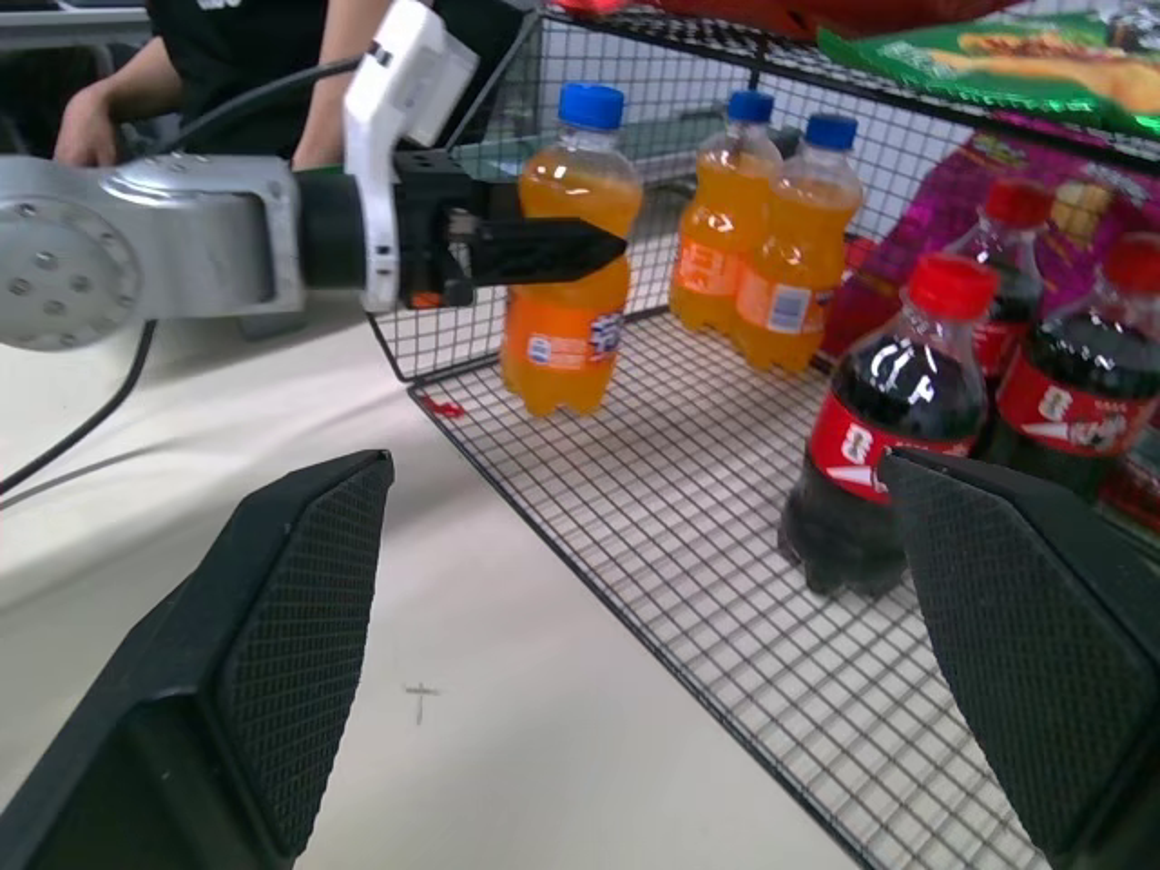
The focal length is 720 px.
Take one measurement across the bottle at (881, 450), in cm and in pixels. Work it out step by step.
Actual size ≈ 15.5 cm
Opposite edges: (812, 589), (975, 263)
Size in the image = √((975 − 812)² + (589 − 263)²) = 364 px
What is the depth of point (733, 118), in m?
0.45
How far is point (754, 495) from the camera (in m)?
0.39
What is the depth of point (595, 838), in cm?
23.9
